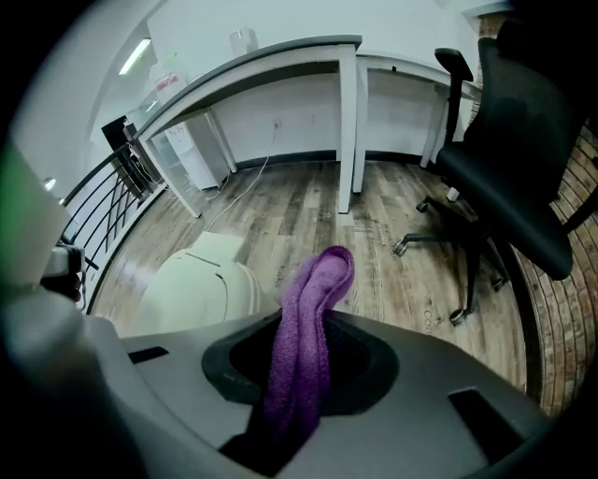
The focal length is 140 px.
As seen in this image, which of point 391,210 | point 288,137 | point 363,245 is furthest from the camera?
point 288,137

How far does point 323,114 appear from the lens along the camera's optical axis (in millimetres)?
897

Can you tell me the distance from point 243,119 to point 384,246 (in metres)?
1.475

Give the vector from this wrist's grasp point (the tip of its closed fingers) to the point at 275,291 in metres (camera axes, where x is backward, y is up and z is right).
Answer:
(-0.442, -0.150, -0.102)

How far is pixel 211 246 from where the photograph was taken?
0.661 feet

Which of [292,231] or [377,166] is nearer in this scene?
[292,231]

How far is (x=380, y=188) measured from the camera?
861 mm

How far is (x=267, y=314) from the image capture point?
0.297 ft

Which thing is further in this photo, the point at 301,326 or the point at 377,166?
the point at 377,166

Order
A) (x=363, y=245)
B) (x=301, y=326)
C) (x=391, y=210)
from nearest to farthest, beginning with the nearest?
(x=301, y=326) → (x=363, y=245) → (x=391, y=210)

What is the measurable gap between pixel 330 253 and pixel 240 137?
1.537 m

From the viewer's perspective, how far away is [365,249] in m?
0.605

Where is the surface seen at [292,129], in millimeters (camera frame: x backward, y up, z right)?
(-1031, 960, -79)

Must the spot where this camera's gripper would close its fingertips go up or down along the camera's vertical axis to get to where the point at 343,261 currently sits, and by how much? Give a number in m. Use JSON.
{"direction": "up", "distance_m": 0.036}

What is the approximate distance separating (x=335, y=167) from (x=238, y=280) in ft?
3.974

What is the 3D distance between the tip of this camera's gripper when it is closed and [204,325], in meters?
0.110

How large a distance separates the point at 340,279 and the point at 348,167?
587 millimetres

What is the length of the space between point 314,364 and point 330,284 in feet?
0.185

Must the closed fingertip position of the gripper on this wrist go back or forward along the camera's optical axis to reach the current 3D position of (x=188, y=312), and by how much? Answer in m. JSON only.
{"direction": "forward", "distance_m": 0.027}

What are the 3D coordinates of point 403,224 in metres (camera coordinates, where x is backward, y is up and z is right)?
(-0.652, 0.085, 0.533)

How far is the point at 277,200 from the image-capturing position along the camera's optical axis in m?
0.920

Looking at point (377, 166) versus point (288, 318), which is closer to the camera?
point (288, 318)

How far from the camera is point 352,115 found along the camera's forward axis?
0.378m

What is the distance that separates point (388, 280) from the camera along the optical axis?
19.86 inches

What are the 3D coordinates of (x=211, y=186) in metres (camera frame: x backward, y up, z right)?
(-1.239, 0.553, -0.917)

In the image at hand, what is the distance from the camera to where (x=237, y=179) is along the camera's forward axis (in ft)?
4.143

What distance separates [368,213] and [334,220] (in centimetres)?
20.2
